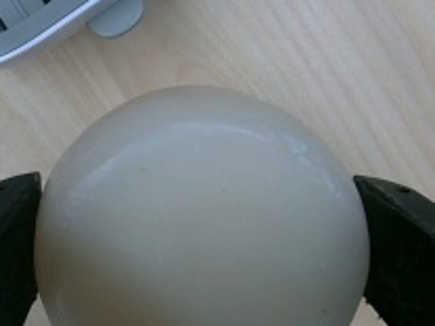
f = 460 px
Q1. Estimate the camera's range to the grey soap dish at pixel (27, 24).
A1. approximately 13.7 cm

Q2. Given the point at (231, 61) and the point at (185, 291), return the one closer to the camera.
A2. the point at (185, 291)

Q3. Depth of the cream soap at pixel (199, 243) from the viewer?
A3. approximately 7.4 cm

